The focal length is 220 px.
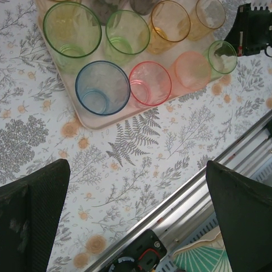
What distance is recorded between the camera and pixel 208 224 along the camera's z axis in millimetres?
534

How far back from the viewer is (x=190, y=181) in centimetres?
52.7

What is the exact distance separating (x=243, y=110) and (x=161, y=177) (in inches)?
11.31

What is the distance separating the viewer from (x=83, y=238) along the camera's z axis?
44.9cm

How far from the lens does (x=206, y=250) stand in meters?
0.423

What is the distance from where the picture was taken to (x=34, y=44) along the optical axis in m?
0.437

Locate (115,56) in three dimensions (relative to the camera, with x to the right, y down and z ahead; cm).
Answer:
(-3.9, -15.5, 43.4)

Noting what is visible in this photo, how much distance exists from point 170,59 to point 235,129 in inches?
9.54

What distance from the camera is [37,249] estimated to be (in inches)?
3.98

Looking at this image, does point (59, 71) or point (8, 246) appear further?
point (59, 71)

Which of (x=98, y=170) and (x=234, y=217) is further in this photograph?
(x=98, y=170)

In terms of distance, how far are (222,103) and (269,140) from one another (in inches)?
6.87

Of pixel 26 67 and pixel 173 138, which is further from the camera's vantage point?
pixel 173 138

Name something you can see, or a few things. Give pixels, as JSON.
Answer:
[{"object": "pink glass", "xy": [149, 82]}, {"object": "blue glass", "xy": [103, 87]}]

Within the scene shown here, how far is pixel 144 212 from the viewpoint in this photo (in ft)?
1.605

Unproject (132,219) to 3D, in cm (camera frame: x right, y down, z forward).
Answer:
(-0.8, 18.2, 48.1)

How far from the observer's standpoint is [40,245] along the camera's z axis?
105 millimetres

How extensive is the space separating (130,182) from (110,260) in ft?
0.548
